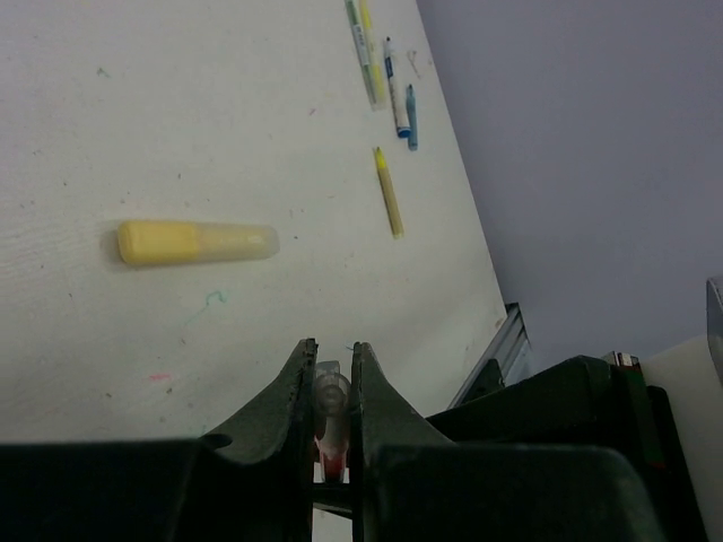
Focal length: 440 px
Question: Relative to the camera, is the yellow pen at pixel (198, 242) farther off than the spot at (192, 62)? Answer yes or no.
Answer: No.

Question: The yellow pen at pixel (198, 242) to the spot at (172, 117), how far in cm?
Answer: The yellow pen at pixel (198, 242) and the spot at (172, 117) are 9.0 centimetres apart.

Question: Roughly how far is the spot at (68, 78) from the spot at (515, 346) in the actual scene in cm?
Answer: In the real scene, the spot at (68, 78) and the spot at (515, 346) are separated by 71.0 centimetres, point to point.

